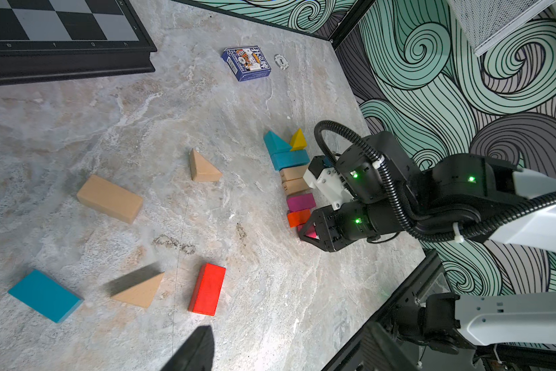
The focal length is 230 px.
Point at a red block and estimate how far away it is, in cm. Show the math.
Location: (204, 300)
Edges: (195, 286), (219, 292)
Size in the image = sqrt((219 - 195)^2 + (292 - 286)^2) = 25 px
Real size: about 3.3 cm
Depth = focal length * real size / size in the image = 230 * 3.3 / 25 = 30.4 cm
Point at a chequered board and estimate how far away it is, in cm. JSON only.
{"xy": [103, 14], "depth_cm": 31.5}
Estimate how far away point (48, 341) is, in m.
0.229
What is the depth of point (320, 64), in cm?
65.4
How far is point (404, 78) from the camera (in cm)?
65.7
